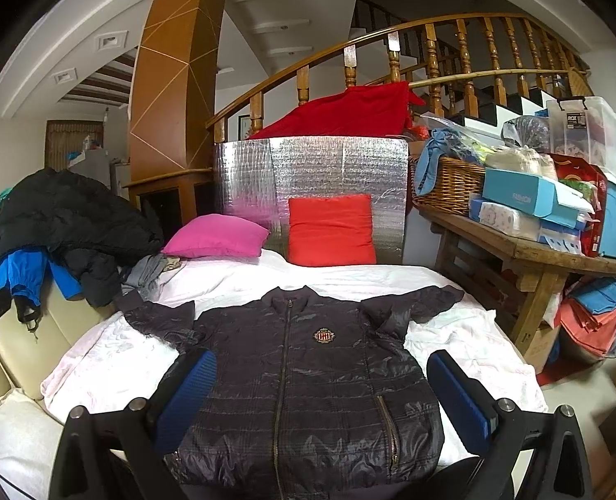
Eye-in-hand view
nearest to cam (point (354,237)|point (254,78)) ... point (354,237)
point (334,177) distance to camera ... 1.3 meters
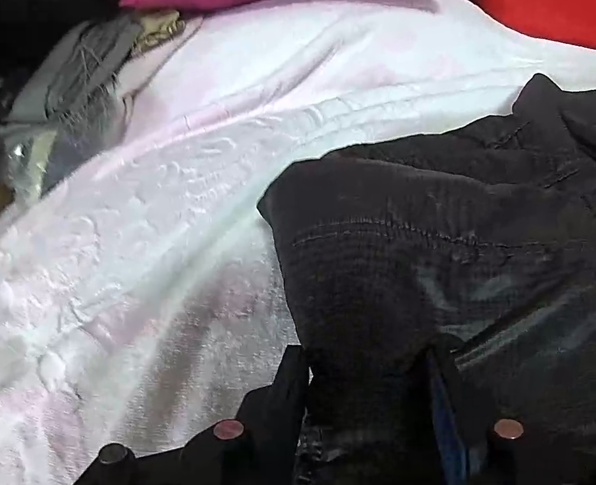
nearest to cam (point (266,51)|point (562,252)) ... point (562,252)
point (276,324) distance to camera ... 0.2 meters
